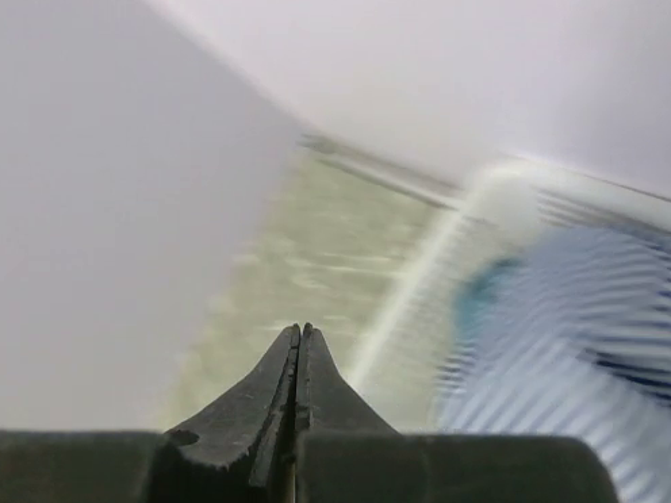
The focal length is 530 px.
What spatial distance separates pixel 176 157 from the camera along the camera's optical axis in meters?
0.630

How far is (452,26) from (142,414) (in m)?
0.660

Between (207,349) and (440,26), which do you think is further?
(207,349)

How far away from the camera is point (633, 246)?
1.156 ft

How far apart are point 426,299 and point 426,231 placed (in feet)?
0.514

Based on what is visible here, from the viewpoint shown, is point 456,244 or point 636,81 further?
point 456,244

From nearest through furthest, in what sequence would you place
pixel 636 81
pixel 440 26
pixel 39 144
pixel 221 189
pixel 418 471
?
pixel 418 471 → pixel 636 81 → pixel 440 26 → pixel 39 144 → pixel 221 189

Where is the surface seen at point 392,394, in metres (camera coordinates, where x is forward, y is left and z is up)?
(0.451, -0.049, -0.122)

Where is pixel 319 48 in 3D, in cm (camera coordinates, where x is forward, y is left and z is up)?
(44.0, 1.3, 16.6)

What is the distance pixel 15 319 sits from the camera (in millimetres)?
577

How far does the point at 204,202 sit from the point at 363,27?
1.228 feet

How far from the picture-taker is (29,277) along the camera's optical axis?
0.571 metres

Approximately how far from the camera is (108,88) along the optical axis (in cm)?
55.4

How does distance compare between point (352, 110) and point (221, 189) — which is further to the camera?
point (221, 189)

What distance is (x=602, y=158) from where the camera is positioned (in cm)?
35.1

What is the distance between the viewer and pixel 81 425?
0.681 m

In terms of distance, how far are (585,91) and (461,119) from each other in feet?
0.444

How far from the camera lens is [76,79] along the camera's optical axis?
53.1 centimetres

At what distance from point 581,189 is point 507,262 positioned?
0.307 ft

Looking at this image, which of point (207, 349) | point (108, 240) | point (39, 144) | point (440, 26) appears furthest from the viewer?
point (207, 349)

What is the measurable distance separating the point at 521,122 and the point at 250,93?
39.1 centimetres

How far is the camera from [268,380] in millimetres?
101

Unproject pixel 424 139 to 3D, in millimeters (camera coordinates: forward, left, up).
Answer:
(518, -85, 107)
